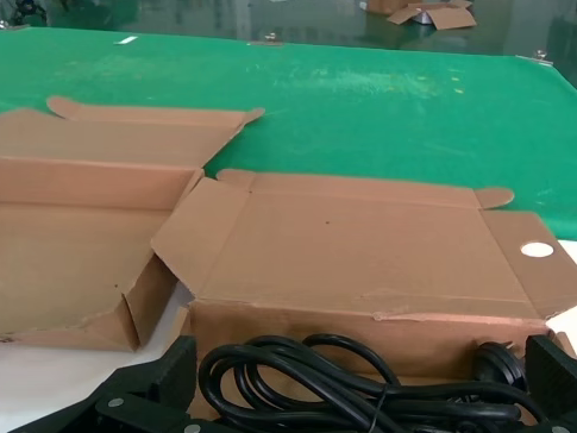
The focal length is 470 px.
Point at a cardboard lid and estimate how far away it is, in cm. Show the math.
Location: (375, 248)
Opposite edges: (158, 234), (572, 262)
Span in the image = sqrt((572 - 158)^2 + (262 - 234)^2) = 415 px
Real span ≈ 31.5 cm
Distance from the camera = focal length * real span / span in the image = 470 * 31.5 / 415 = 35.7 cm
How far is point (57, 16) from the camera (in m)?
3.810
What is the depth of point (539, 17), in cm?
383.2
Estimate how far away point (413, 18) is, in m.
3.534
